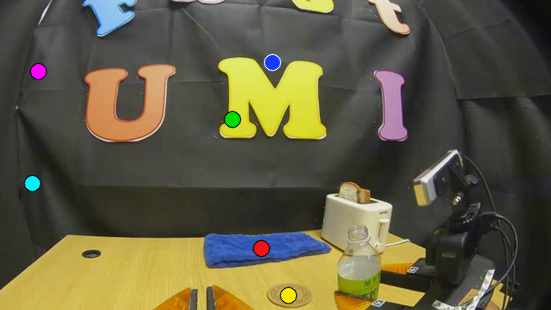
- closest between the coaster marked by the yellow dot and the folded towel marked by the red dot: coaster
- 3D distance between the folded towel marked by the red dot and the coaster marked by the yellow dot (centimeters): 19.0
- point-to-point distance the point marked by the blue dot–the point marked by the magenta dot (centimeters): 82.8
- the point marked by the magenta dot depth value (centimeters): 55.7
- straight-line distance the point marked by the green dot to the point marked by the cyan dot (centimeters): 70.3
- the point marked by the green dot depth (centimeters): 74.5
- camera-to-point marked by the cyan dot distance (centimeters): 53.3
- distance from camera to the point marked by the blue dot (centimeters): 79.2
